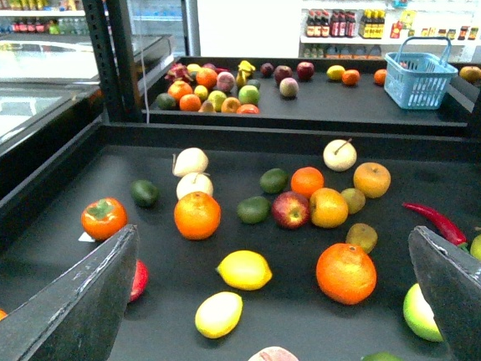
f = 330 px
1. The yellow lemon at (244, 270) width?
7.9 centimeters, roughly.
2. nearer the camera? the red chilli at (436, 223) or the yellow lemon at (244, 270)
The yellow lemon is the nearer one.
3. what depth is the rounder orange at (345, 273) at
Close to 53.3 centimeters.
